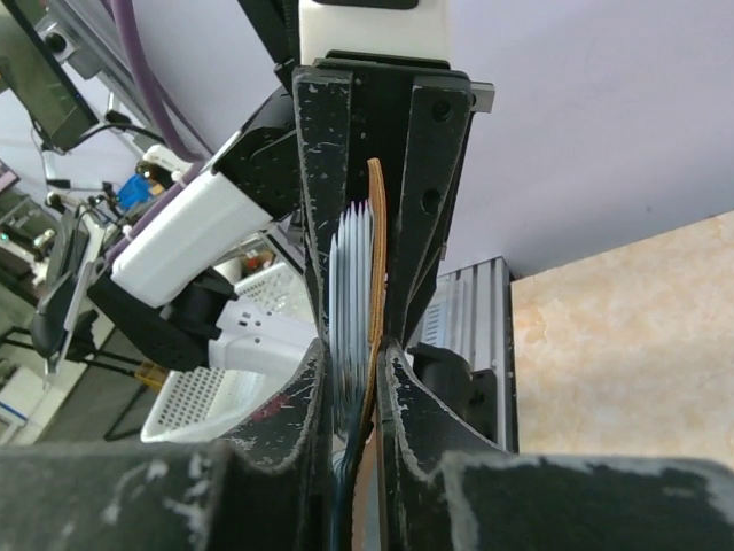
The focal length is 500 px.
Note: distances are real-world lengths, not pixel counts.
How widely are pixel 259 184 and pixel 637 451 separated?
42.2cm

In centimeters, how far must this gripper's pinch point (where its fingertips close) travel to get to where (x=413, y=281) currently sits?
4.9

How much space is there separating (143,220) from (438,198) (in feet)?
0.99

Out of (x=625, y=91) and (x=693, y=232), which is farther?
(x=693, y=232)

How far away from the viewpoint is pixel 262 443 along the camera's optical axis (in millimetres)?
74

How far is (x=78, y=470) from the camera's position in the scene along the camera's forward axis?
32 mm

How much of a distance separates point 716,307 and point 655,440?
0.16 metres

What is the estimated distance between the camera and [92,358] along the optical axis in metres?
3.05

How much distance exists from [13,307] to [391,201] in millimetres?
5137

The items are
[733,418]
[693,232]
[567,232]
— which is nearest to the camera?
[733,418]

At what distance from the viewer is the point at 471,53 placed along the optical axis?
56.3 cm

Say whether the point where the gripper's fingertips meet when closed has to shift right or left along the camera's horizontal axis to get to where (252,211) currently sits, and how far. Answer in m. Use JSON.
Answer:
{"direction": "left", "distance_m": 0.076}

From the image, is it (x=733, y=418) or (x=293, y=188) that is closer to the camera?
(x=293, y=188)

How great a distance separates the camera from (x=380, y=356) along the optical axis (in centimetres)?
12.6

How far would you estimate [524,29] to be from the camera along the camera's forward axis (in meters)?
0.53

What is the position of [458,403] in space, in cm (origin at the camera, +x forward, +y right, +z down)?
(51.3, 9.5, 13.3)

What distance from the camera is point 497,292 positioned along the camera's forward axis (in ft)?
2.37

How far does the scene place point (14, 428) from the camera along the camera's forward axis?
148.98 inches

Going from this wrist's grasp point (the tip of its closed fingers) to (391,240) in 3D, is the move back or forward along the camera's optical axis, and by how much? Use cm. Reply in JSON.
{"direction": "forward", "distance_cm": 4.0}

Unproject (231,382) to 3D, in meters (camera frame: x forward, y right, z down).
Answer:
(0.931, -0.255, 0.201)

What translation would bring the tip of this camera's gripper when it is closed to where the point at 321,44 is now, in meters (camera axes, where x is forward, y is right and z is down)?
(0.043, -0.015, -0.111)

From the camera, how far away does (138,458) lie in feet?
0.11

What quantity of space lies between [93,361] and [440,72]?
3.33m

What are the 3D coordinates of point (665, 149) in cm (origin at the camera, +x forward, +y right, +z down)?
(59.1, 36.1, -15.2)

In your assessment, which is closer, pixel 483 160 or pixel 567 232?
pixel 483 160

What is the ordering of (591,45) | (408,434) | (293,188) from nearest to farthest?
1. (408,434)
2. (293,188)
3. (591,45)

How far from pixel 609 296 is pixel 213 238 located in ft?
1.56
